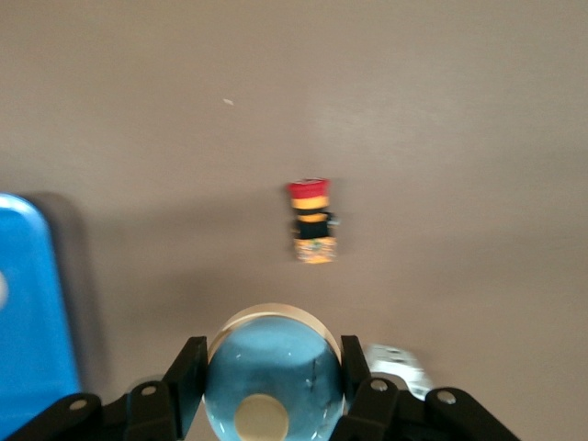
viewer distance to the spot at <32, 411>: 38.0 cm
viewer distance to the spot at <130, 275>: 36.2 cm
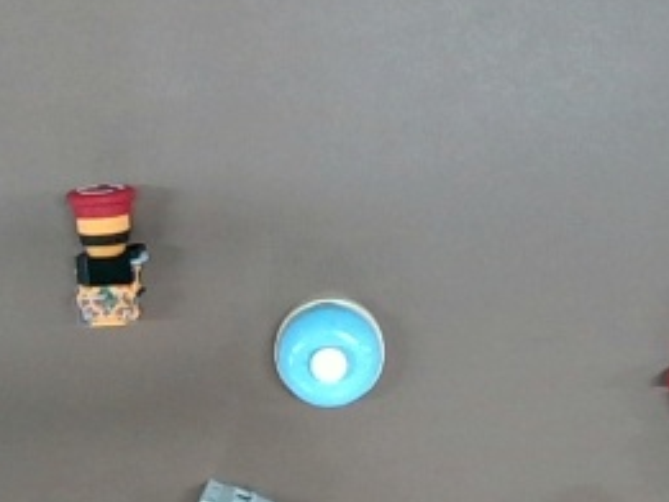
viewer distance to the spot at <260, 70>: 56.4 cm
viewer distance to the spot at <137, 226>: 57.6 cm
